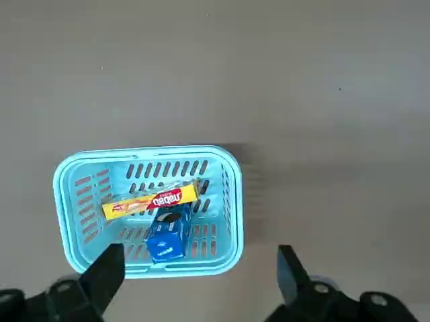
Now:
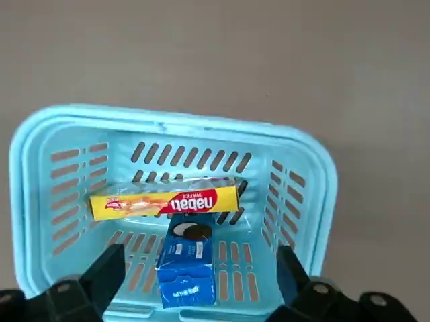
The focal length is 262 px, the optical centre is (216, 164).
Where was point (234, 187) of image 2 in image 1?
[192, 185]
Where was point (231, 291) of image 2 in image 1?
[198, 252]
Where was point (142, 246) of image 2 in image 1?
[141, 234]
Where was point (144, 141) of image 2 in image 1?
[133, 163]
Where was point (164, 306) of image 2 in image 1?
[154, 263]
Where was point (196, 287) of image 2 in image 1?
[171, 248]
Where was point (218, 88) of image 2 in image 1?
[177, 119]
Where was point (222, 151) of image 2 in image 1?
[187, 162]
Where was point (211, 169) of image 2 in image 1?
[182, 175]
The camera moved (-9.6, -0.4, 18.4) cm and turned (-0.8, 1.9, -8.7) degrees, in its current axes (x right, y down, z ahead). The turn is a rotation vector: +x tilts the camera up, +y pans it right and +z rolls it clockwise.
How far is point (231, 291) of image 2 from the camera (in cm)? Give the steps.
Same point in image 1: (198, 252)
Lens distortion: small
With the camera's turn undone = (198, 252) rotated by (0.8, -1.9, 8.7) degrees = (177, 244)
Shift in x = 177 - 231 = -54 px
Pixels from centre = 177 - 216 = -39 px
Depth = (focal length · move right - pixels from centre · move ahead) / shift = (262 · (-9.6) - (-39) · 18.4) / (-54) = (-2515.2 - (-717.6)) / (-54) = -1797.6 / (-54) = 33.3 cm
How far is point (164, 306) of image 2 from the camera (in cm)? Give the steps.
Same point in image 1: (154, 263)
Lens distortion: small
With the camera's turn undone = (154, 263) rotated by (0.8, -1.9, 8.7) degrees = (131, 249)
Shift in y = 249 - 306 = -57 px
Pixels from centre = 249 - 164 = 85 px
Depth = (focal length · move down - pixels from centre · move ahead) / shift = (262 · (-0.4) - 85 · 18.4) / (-57) = (-104.8 - 1564) / (-57) = -1668.8 / (-57) = 29.3 cm
